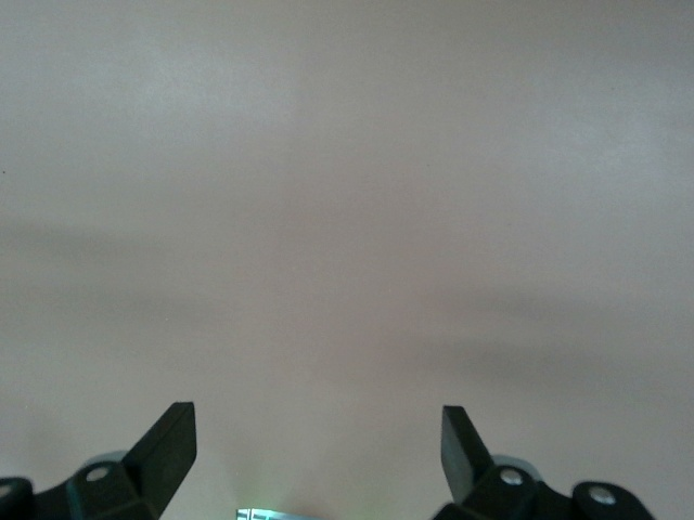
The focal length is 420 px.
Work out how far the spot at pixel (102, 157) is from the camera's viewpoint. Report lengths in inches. Seen from the camera, the spot at pixel (102, 157) lies at a depth of 21.5 inches.
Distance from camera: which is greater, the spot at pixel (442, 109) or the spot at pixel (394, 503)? Checking the spot at pixel (442, 109) against the spot at pixel (394, 503), the farther from the camera turns out to be the spot at pixel (394, 503).
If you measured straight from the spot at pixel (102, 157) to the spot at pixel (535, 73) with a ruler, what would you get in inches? The straight-line distance between the spot at pixel (102, 157) and the spot at pixel (535, 73) is 21.9 inches.
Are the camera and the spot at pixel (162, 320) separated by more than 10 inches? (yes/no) Yes
